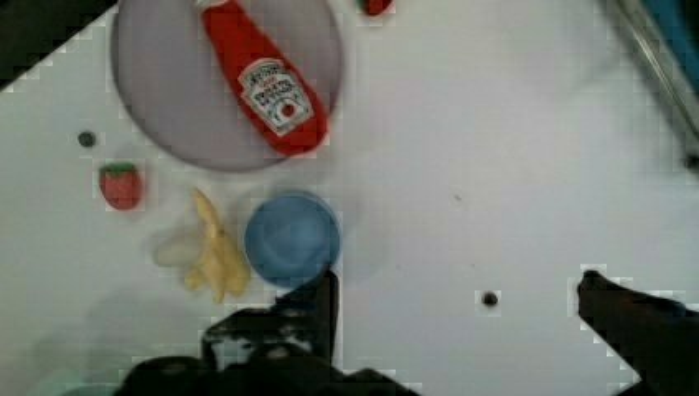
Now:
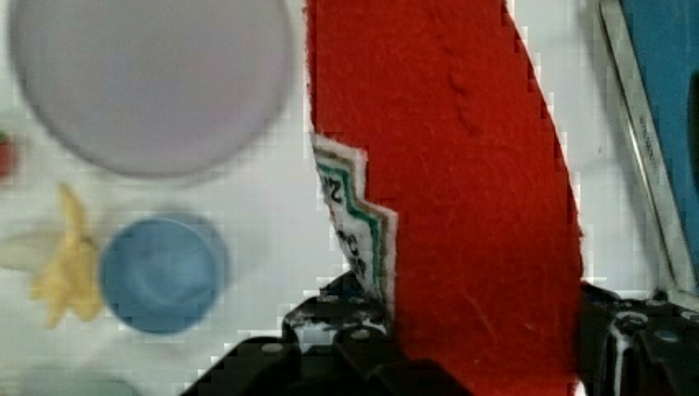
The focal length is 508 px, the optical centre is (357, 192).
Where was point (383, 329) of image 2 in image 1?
on the gripper
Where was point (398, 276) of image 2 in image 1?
moved
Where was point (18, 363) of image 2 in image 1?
out of view
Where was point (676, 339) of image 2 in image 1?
on the gripper
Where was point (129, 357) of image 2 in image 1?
out of view
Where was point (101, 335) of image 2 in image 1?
out of view
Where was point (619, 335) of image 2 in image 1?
on the gripper
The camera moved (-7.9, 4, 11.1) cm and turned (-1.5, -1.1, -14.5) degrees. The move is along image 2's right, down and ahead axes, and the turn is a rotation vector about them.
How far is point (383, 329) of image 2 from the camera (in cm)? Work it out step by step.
In image 1: it moves with the camera, so can't triangulate
Depth by eye: about 11.5 cm
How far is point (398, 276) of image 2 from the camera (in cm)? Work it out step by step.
In image 1: it moved, so can't triangulate
Depth by eye: about 11.7 cm
